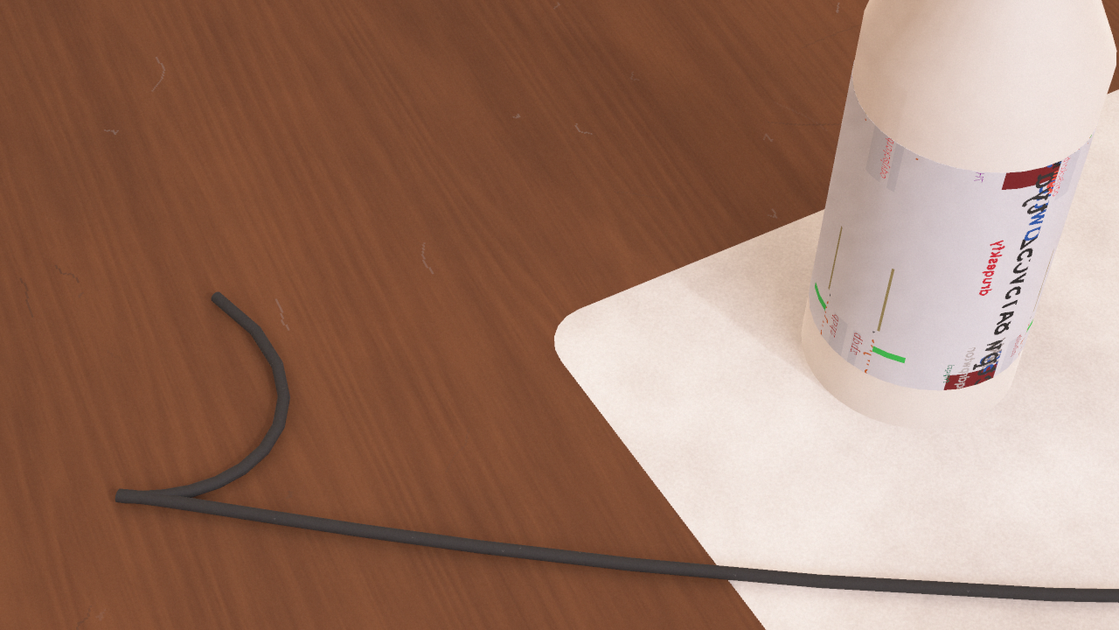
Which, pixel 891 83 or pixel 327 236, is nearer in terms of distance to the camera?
pixel 891 83

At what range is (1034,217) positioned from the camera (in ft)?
1.406

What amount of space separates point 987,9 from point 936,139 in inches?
1.21

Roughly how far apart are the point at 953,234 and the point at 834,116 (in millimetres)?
135

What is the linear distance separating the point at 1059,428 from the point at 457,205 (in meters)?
0.171

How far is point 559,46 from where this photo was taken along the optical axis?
1.883 feet

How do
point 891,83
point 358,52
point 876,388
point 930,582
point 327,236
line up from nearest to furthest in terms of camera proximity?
point 891,83 < point 930,582 < point 876,388 < point 327,236 < point 358,52

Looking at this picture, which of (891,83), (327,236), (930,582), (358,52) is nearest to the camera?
(891,83)

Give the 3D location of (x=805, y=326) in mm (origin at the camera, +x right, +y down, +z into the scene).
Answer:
(63, 3, 491)

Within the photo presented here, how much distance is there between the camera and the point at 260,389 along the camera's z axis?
18.87 inches

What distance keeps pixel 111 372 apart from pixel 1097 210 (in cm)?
27.2

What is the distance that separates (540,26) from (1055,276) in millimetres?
171

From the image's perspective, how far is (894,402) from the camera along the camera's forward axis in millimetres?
473

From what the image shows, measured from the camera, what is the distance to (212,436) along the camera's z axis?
46.9 cm

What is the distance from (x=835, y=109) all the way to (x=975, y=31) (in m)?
0.161

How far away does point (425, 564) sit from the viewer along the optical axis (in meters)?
0.446

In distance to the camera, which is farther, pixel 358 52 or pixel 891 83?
pixel 358 52

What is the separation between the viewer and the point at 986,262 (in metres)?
0.435

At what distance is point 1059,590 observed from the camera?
444 mm

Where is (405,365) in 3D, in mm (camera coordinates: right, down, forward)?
(-39, 13, 487)

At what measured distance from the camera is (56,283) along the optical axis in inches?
19.73

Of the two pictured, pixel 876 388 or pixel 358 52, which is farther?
pixel 358 52

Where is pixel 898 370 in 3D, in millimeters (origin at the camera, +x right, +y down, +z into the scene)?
(82, 13, 465)
